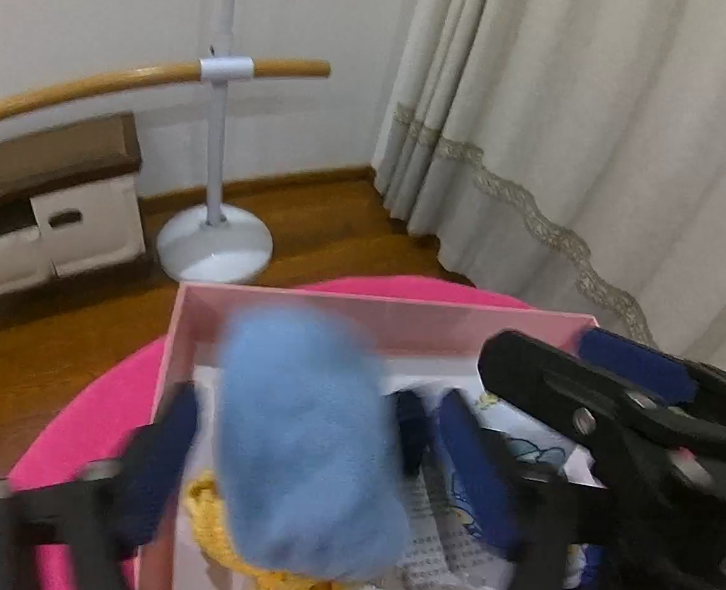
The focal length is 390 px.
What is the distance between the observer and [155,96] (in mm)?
941

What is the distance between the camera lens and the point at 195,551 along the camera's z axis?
15.5 centimetres

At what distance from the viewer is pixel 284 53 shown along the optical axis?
1082 mm

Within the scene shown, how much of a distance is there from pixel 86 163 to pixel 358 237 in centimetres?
95.5

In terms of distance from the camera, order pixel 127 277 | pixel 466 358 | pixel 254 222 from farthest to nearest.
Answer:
pixel 254 222
pixel 127 277
pixel 466 358

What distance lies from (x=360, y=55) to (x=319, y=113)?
10.66 inches

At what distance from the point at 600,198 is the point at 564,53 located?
39.4cm

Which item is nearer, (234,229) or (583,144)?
(583,144)

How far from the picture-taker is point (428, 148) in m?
1.261

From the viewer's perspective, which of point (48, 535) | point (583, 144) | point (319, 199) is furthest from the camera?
point (319, 199)

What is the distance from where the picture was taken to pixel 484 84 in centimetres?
100.2

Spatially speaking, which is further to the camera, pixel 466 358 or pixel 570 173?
pixel 570 173

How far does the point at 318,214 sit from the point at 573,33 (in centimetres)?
109.0

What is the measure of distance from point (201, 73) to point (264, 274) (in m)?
0.657

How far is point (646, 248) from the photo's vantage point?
75.9cm

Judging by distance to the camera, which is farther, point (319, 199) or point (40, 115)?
point (319, 199)

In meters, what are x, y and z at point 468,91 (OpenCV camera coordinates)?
(0.329, -0.599, 1.029)

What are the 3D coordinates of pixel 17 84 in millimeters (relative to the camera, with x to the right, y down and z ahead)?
(-922, -589, 637)

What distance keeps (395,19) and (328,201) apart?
30.39 inches

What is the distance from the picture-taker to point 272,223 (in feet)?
4.473

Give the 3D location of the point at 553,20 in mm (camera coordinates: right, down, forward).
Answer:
(524, -702, 748)

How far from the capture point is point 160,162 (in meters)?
1.120

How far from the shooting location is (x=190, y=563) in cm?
14.9
